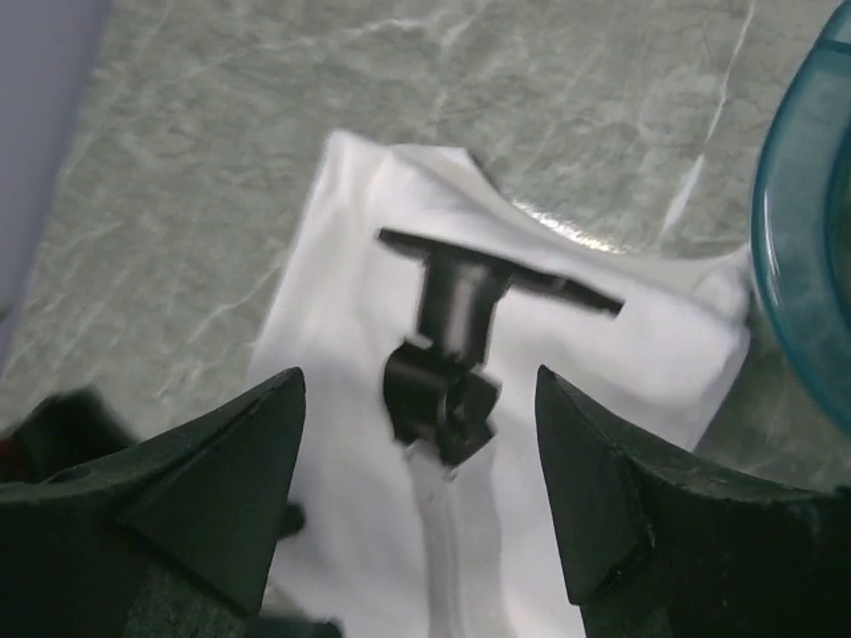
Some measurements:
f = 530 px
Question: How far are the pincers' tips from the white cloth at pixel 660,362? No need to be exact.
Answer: 0.08m

